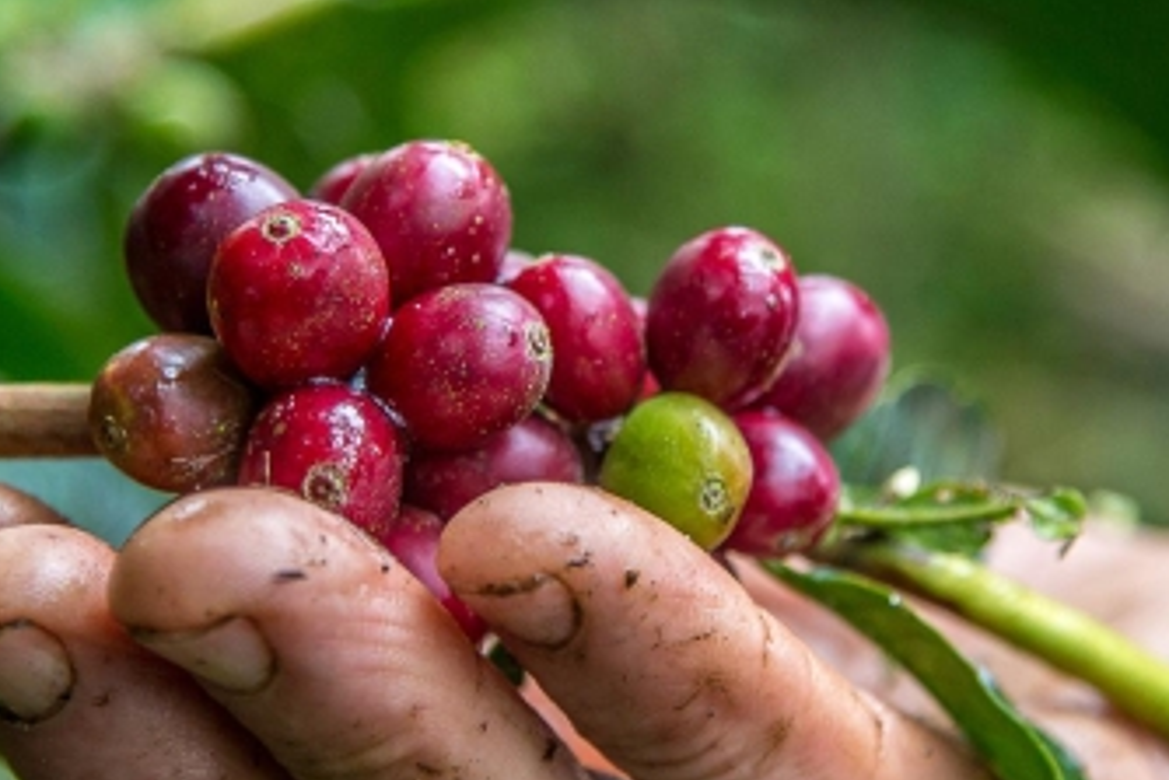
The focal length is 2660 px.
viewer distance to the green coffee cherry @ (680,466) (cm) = 22
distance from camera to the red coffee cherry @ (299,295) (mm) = 207
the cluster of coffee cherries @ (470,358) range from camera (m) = 0.21
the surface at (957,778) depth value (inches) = 10
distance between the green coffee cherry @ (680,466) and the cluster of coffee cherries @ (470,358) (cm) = 2
